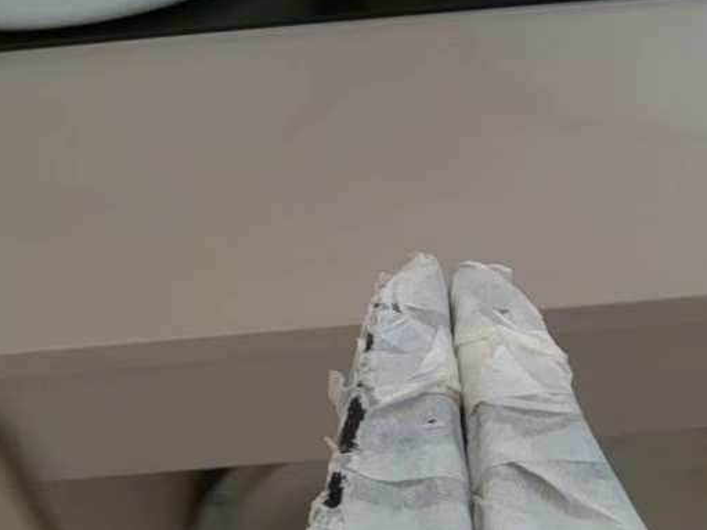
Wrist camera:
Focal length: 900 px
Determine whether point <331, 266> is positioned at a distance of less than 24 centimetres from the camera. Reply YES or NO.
NO
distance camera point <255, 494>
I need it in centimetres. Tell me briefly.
The distance from the camera to point <255, 494> is 76.0 centimetres.
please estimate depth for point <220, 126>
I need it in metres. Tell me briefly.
In this image, the depth of point <220, 126> is roughly 0.493 metres.
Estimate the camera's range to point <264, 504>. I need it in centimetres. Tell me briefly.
Relative to the camera, point <264, 504> sits at a depth of 75.7 centimetres.
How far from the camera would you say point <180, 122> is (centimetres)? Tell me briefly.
In this image, the depth of point <180, 122> is roughly 49.9 centimetres.
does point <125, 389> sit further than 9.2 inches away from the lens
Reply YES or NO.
YES
